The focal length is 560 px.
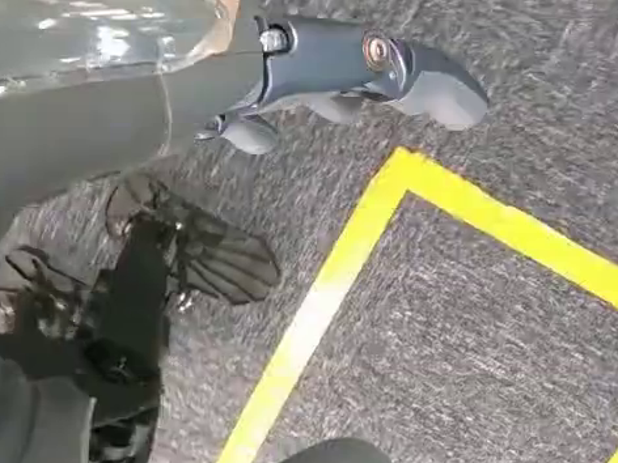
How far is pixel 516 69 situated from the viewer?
486 mm

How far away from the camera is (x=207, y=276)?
21.70 inches

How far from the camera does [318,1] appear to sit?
0.489 metres

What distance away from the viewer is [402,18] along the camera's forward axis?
485 mm

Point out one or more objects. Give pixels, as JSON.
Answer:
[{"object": "yellow tape square", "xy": [529, 242]}]

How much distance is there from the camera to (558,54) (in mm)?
479

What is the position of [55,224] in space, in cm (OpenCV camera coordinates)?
(-24.2, -0.6, 56.2)

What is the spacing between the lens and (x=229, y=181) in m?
0.538

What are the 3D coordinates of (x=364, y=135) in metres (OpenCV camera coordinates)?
(0.051, -0.087, 0.510)

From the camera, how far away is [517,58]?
0.484 meters

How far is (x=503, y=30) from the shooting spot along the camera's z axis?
0.479 metres
